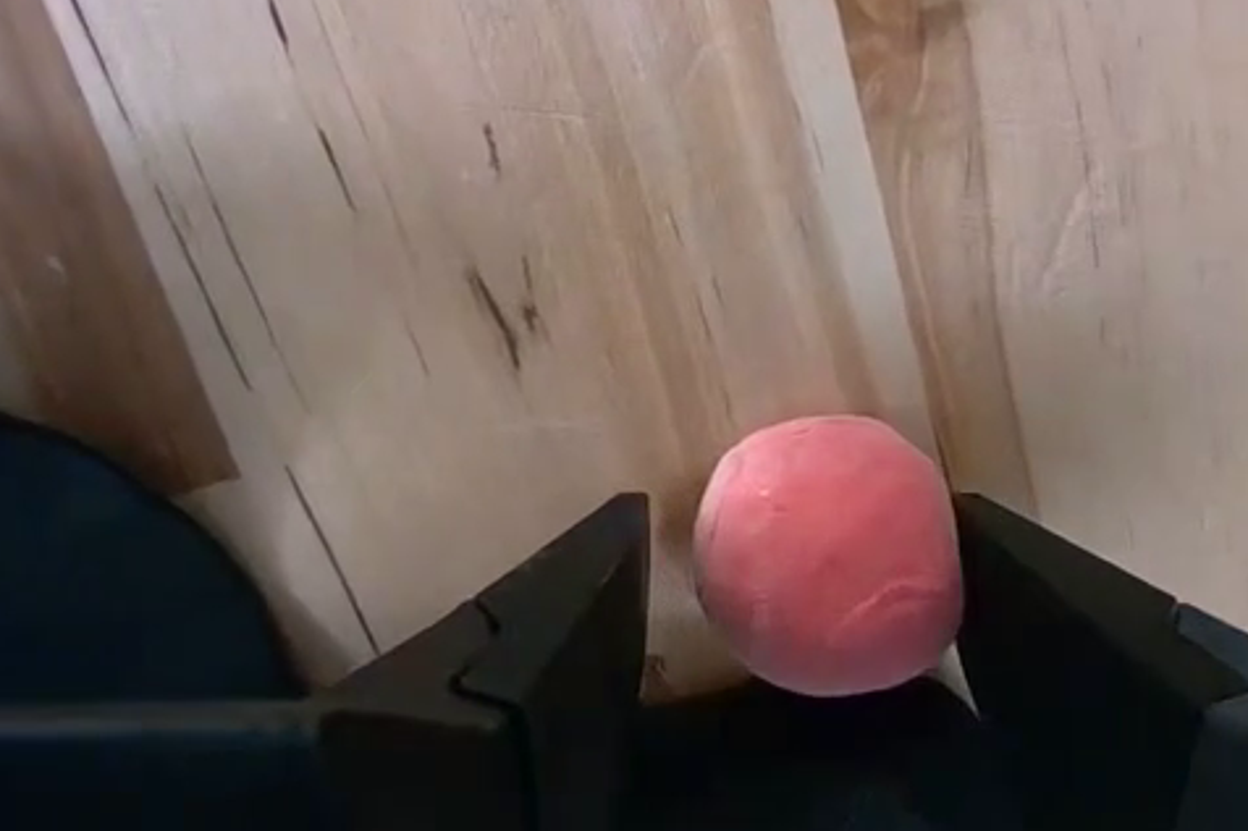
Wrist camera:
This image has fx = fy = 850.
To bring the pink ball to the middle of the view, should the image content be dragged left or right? left
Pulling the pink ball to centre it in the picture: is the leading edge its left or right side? left
